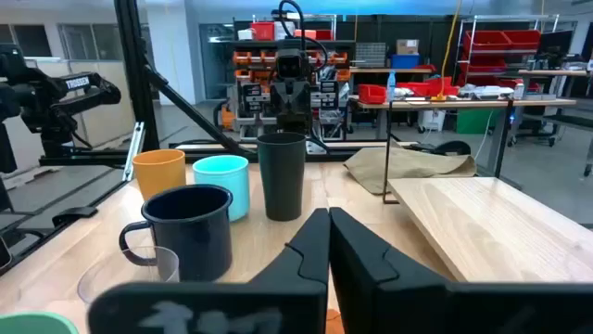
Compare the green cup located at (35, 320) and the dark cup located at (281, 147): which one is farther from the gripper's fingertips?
the dark cup
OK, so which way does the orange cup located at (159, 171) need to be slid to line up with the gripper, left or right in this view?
right
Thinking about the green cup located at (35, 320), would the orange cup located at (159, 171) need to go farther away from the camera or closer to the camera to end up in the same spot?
closer
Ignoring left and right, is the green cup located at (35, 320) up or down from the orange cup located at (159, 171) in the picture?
down
